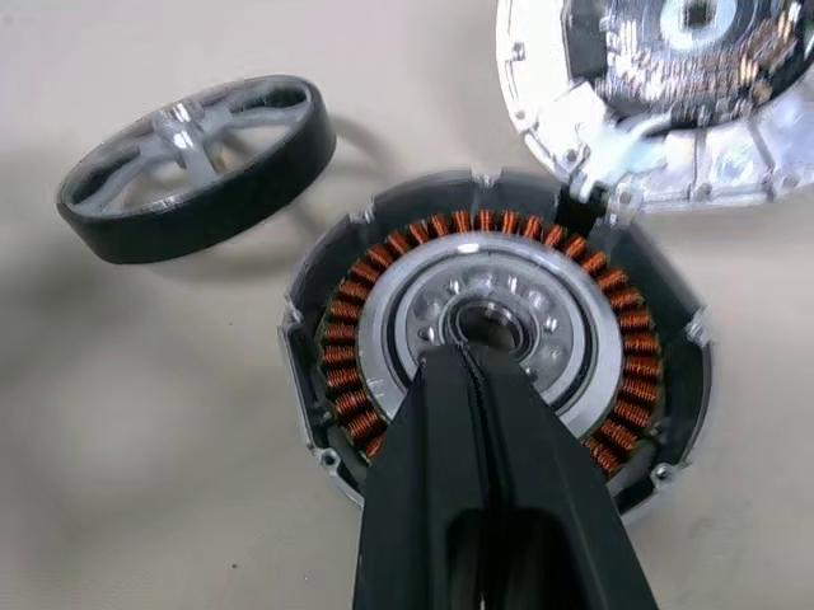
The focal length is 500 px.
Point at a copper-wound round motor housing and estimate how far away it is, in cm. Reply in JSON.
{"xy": [510, 266], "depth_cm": 12.1}
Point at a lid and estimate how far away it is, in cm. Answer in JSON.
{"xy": [668, 104], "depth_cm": 11.9}
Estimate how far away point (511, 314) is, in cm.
11.5
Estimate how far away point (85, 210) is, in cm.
13.0
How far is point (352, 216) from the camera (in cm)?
12.7
